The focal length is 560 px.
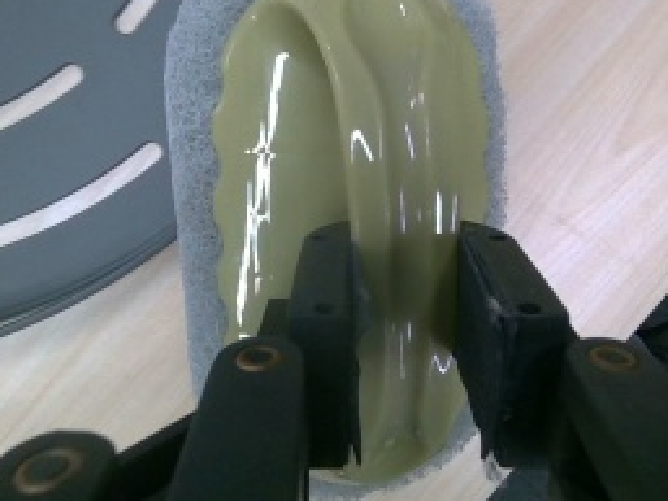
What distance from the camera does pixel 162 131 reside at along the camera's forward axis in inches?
8.69

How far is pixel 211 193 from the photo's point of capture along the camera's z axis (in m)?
0.127

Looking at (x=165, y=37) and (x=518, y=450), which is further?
(x=165, y=37)

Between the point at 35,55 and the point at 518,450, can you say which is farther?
the point at 35,55

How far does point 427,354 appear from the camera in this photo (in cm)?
10.4

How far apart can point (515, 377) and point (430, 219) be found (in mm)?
33

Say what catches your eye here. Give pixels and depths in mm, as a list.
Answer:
- olive scrubber (346, 157): 94 mm

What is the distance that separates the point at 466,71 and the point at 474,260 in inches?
1.65

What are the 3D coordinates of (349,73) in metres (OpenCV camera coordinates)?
(0.003, -0.029, 0.093)

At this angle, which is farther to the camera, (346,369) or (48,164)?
(48,164)

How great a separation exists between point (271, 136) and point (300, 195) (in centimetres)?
1.3

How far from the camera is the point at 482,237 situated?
98 mm

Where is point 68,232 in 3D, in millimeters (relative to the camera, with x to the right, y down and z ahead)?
(-103, -7, 221)

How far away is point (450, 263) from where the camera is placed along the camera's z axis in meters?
0.102

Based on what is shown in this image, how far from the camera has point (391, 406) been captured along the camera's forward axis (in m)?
0.105

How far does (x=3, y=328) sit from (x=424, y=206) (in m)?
0.170

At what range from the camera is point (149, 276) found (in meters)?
0.232

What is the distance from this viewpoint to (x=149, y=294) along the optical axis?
0.233 m
